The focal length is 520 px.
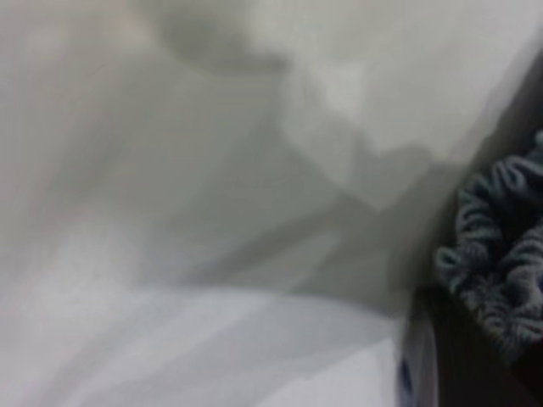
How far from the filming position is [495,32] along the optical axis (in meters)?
0.099

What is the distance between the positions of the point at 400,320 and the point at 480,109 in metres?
0.061

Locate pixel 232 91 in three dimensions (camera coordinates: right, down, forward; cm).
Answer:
(-0.8, -2.1, 9.1)

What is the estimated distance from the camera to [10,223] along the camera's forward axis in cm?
9.2

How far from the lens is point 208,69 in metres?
0.087

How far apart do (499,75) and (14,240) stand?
98 millimetres

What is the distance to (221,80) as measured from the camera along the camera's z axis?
0.089 m

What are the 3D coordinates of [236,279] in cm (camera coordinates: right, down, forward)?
(-0.9, 1.6, 11.6)

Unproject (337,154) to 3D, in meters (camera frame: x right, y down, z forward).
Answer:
(0.012, -0.011, 0.105)

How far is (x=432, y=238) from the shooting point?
12.7 cm

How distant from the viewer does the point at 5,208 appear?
0.089m

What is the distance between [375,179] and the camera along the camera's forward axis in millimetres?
111

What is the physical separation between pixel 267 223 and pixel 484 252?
0.156 feet

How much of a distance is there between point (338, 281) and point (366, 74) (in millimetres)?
53

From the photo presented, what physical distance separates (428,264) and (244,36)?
0.076m

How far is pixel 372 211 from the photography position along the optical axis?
0.117 m

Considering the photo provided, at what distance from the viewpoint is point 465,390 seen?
85 millimetres

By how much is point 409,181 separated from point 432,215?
0.044ft

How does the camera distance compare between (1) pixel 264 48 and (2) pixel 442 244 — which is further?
(2) pixel 442 244
